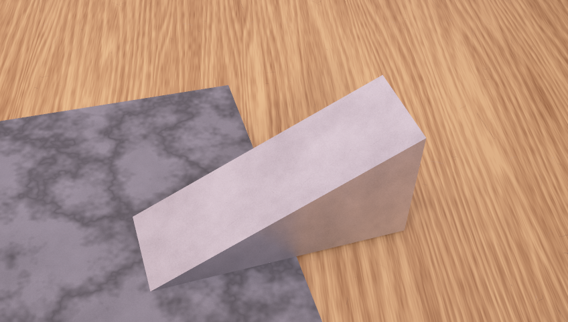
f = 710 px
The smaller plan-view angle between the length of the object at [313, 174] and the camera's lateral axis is 18°.
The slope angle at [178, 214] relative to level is 26°.
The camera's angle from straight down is 46°.
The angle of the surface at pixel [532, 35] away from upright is 90°.
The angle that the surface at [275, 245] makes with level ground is 90°.
